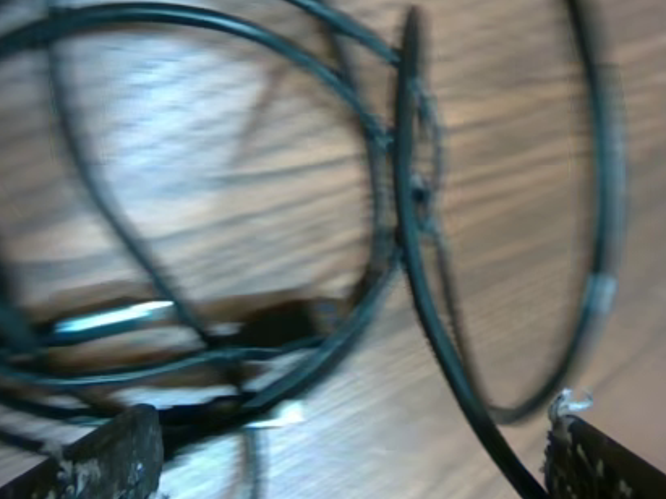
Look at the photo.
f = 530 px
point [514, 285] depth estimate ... 239 millimeters.
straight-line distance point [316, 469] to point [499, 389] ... 97 millimeters.
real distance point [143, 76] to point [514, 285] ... 175 millimeters.
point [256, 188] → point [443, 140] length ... 77 millimeters.
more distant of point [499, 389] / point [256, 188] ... Point [499, 389].
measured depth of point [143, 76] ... 154 millimeters.
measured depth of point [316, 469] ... 212 millimeters.
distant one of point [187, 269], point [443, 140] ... Point [443, 140].
